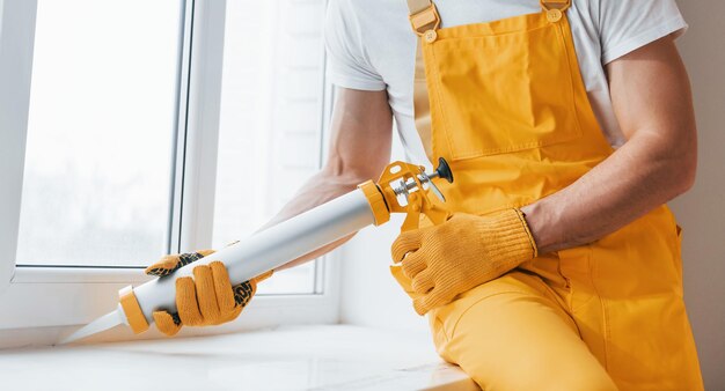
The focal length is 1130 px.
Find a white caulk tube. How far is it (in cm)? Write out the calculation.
Position in the image: (277, 244)
Edge pixels: (61, 341), (447, 168)
Size in the image = √((447 - 61)² + (341 - 168)²) = 423 px
Real size ≈ 50.2 cm
Distance = focal length × real size / size in the image = 1130 × 50.2 / 423 = 134.1 cm
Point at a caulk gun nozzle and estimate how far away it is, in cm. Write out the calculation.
Position in the image: (94, 327)
Edge pixels: (57, 344), (119, 316)
Size in the image = √((119 - 57)² + (344 - 316)²) = 68 px
Real size ≈ 8.8 cm
Distance = focal length × real size / size in the image = 1130 × 8.8 / 68 = 146.2 cm
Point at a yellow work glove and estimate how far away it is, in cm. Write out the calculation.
Position in the image: (461, 255)
Edge pixels: (404, 274), (528, 230)
Size in the image = √((528 - 404)² + (274 - 230)²) = 132 px
Real size ≈ 15.5 cm
Distance = focal length × real size / size in the image = 1130 × 15.5 / 132 = 132.7 cm
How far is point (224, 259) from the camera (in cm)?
134.0
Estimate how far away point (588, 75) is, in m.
1.405
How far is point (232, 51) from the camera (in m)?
1.825
